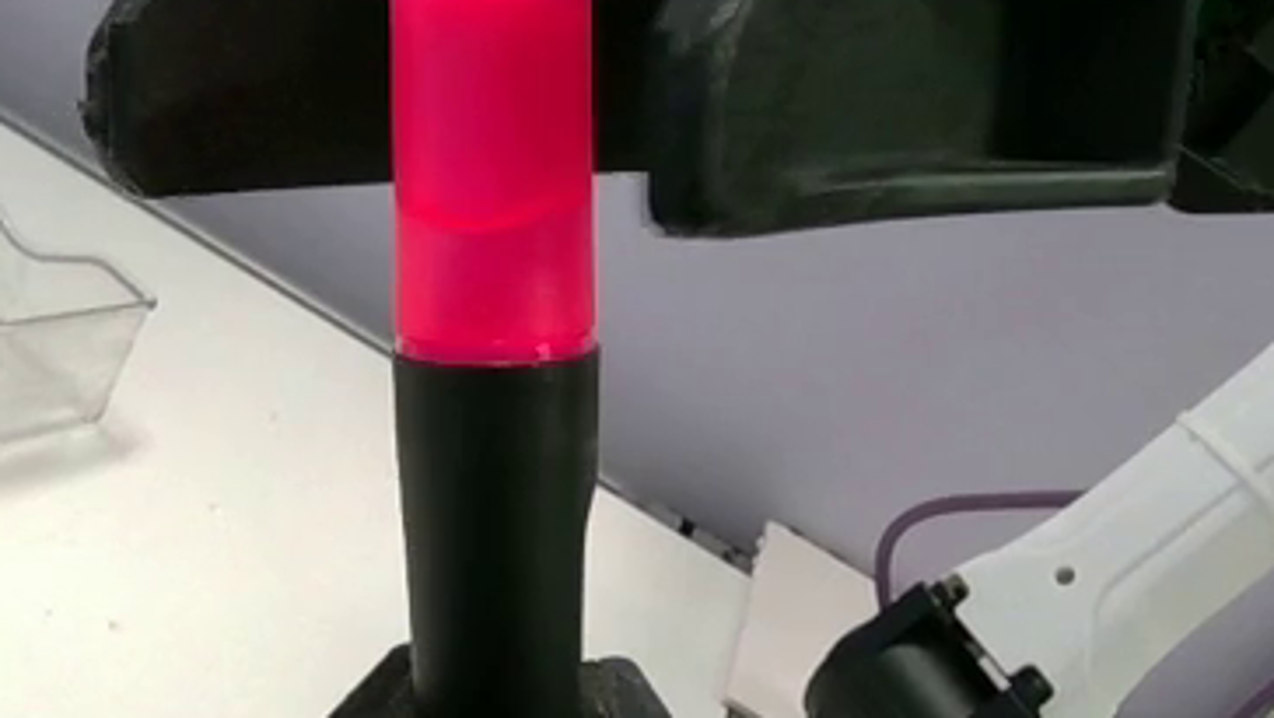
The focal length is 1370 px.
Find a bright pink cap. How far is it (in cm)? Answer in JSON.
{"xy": [491, 141], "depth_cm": 10.2}
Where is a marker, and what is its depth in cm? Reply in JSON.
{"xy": [498, 544], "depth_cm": 11.3}
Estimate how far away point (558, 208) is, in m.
0.106
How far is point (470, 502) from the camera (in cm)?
11.2
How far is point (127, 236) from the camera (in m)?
0.714
